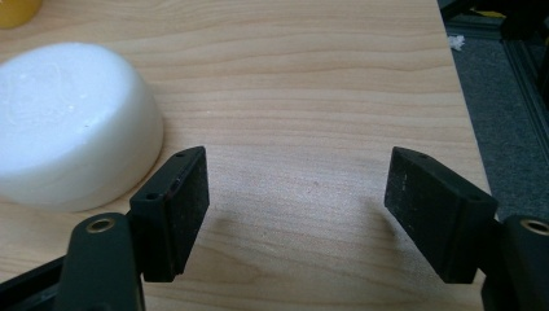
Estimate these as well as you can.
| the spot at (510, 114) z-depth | 1019 mm |
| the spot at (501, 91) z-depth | 1078 mm |
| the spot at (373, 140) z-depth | 125 mm |
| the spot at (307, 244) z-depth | 105 mm |
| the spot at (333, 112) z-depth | 134 mm |
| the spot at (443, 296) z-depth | 94 mm |
